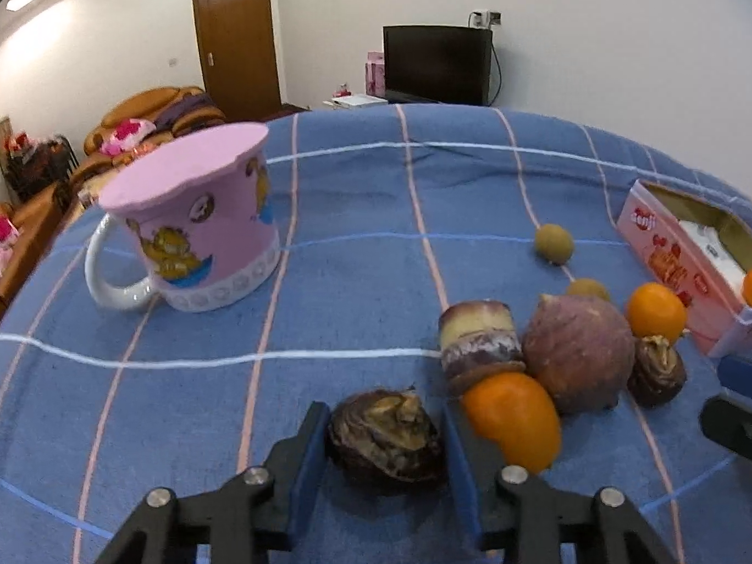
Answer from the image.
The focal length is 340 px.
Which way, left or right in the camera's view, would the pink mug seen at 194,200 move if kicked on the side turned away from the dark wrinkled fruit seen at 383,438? right
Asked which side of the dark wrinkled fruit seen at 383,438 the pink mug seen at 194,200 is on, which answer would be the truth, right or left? left
